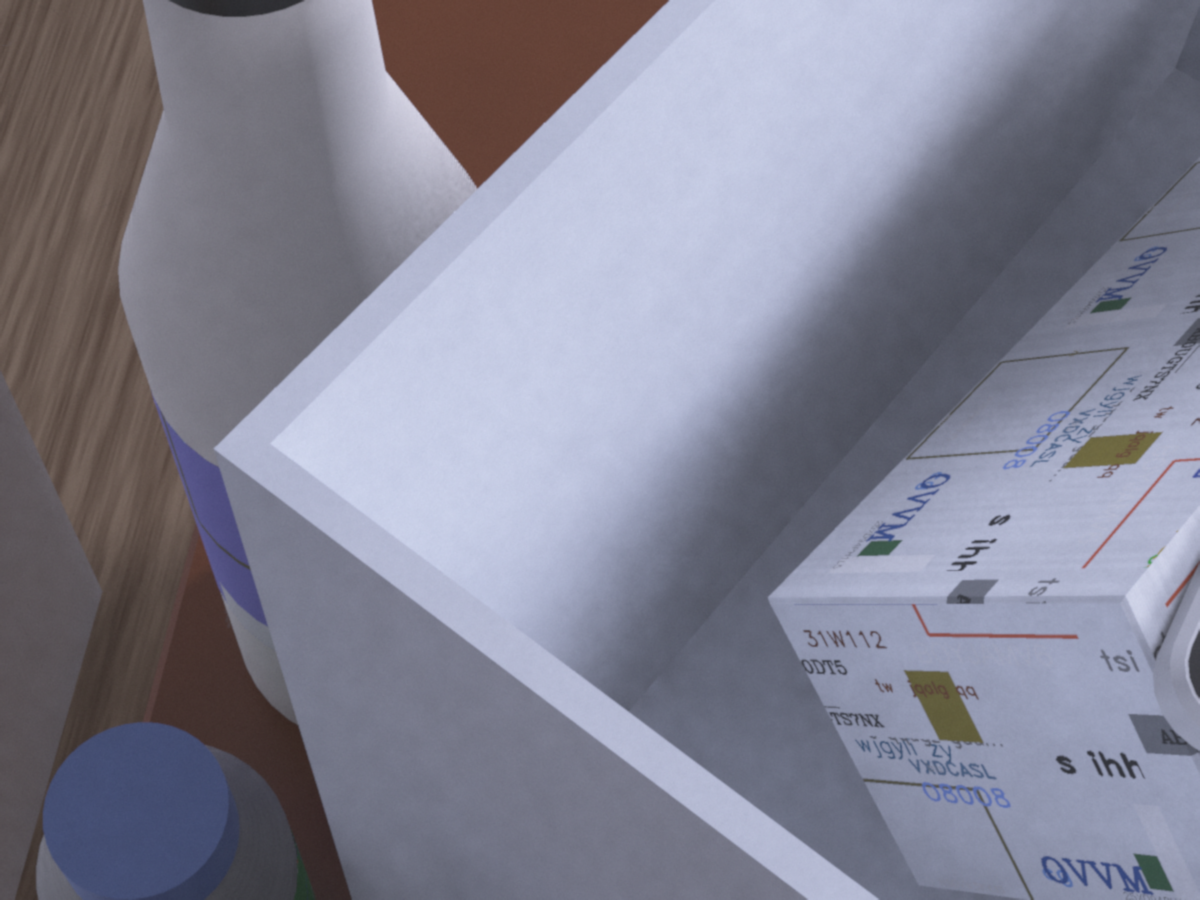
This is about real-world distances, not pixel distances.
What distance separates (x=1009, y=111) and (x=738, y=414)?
8.9 centimetres

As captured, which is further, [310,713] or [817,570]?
[817,570]

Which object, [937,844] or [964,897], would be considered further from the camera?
[964,897]

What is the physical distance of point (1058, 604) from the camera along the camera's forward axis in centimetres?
31.1

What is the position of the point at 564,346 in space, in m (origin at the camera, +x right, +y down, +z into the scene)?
(-0.005, -0.014, 0.287)

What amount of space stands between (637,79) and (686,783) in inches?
3.48

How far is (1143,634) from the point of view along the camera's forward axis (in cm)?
30.4

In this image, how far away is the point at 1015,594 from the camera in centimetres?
31.8

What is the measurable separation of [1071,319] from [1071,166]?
0.347 ft

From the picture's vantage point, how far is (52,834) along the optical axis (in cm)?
34.2

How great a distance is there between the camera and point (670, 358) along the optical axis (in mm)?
328

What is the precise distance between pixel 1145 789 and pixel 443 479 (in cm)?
12.2

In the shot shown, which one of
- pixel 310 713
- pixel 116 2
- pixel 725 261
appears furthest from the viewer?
pixel 116 2

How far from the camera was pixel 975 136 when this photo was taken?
1.328 ft

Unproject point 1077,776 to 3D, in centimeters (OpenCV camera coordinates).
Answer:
(7.4, 5.1, 33.1)

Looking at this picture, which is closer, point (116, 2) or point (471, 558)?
point (471, 558)

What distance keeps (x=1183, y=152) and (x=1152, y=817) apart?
23.9 cm

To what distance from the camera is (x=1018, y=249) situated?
0.50m

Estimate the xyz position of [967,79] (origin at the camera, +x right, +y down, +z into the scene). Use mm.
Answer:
(65, -66, 376)

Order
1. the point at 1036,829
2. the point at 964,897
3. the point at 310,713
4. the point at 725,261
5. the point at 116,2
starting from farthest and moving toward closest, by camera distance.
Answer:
1. the point at 116,2
2. the point at 964,897
3. the point at 1036,829
4. the point at 725,261
5. the point at 310,713

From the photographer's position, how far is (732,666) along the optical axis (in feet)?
1.48

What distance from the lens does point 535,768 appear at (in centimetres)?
23.6

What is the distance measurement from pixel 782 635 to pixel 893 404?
0.209 feet
